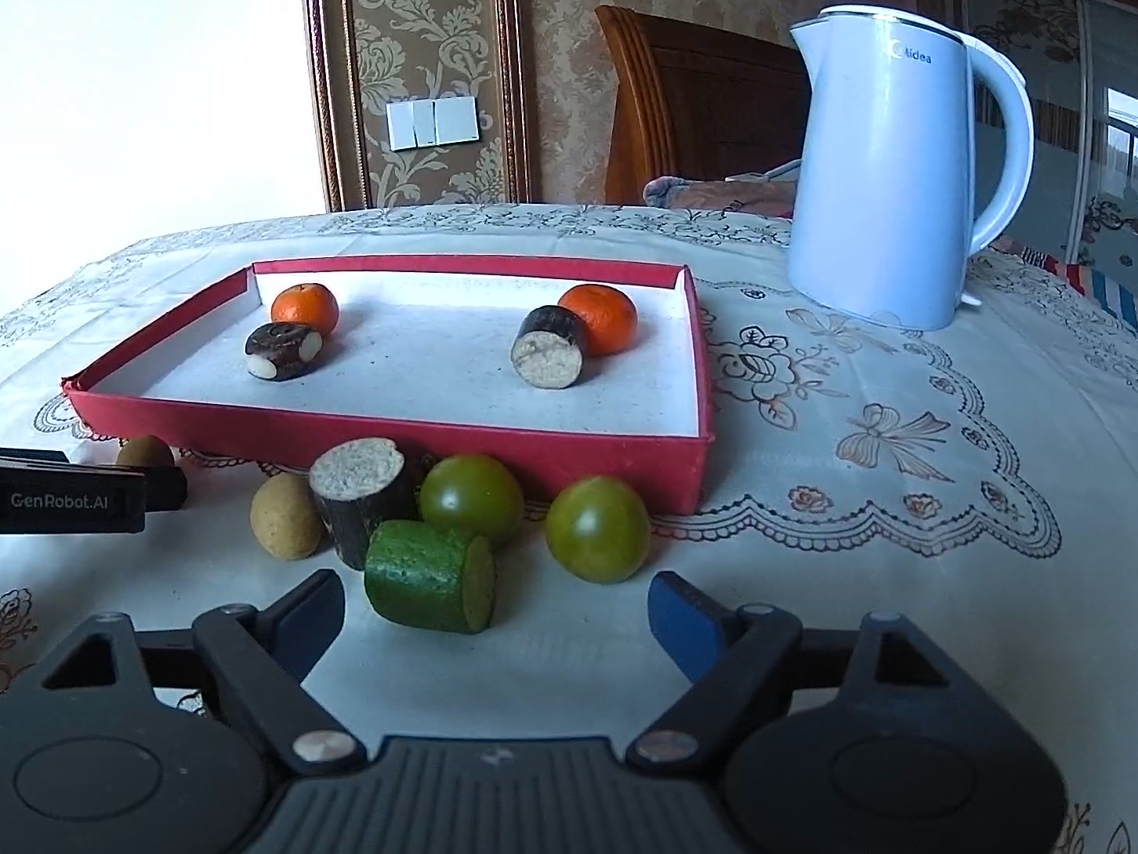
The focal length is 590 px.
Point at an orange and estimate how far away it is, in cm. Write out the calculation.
Pixel: (607, 313)
Opposite edges: (583, 284), (624, 349)
Apparent span = √((624 − 583)² + (349 − 284)²) = 77 px
Physical span ≈ 4.1 cm
Distance = focal length × physical span / apparent span = 590 × 4.1 / 77 = 31.4 cm
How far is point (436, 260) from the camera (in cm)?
37.3
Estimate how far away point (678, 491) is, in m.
0.20
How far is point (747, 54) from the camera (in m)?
1.20
